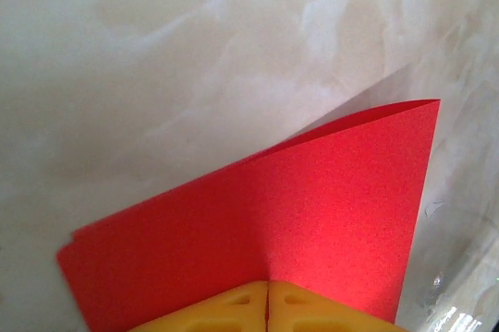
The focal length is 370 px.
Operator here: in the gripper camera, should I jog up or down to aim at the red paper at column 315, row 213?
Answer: up
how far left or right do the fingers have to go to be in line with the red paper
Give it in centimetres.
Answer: 1.3 to the right
